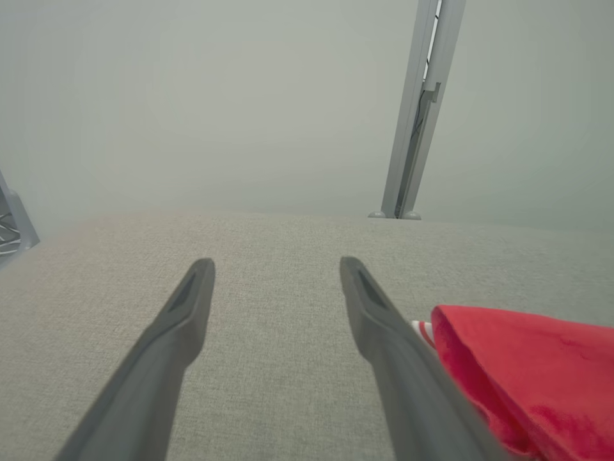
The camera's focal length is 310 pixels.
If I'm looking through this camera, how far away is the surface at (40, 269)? 30.6 centimetres
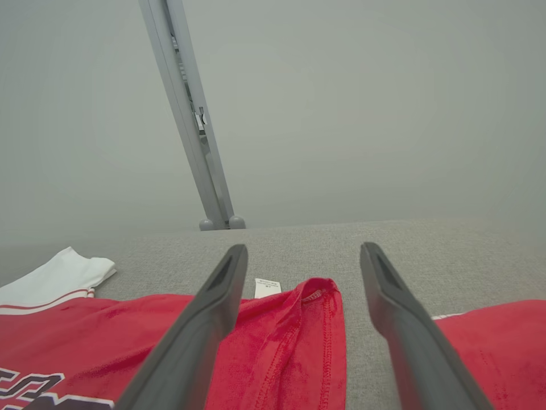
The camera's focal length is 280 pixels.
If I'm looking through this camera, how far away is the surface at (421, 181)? 60.4 centimetres
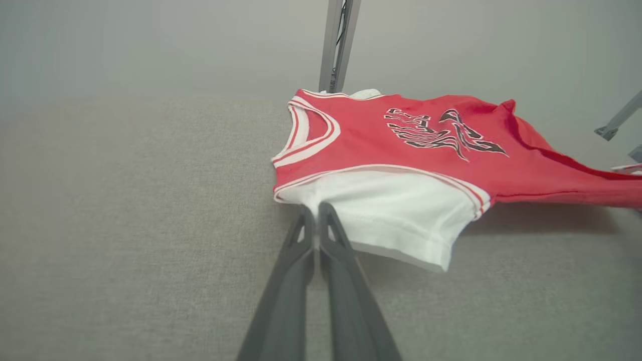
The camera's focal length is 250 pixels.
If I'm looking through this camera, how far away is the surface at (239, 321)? 17.0 centimetres
